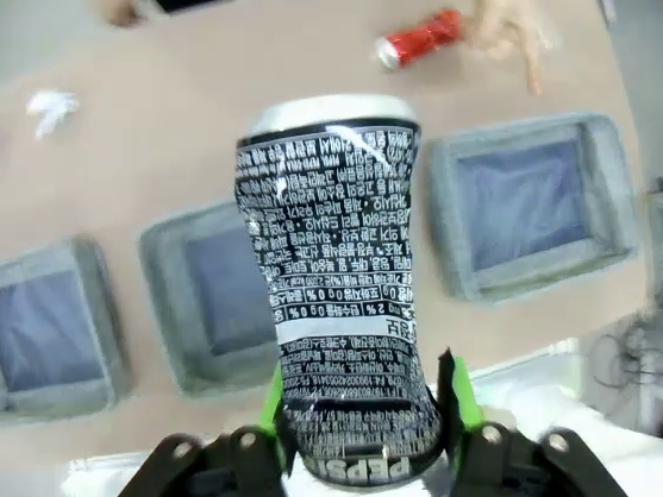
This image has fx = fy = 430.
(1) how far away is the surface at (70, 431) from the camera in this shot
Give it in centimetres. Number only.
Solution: 53.6
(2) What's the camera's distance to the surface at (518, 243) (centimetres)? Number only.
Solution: 58.2
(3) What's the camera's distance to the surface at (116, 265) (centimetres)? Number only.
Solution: 53.6
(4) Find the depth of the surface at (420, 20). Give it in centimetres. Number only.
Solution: 55.5
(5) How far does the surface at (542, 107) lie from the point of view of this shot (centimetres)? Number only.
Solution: 58.1
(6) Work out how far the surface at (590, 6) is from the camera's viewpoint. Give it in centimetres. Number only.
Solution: 57.8
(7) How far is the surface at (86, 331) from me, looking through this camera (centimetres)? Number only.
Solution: 52.8
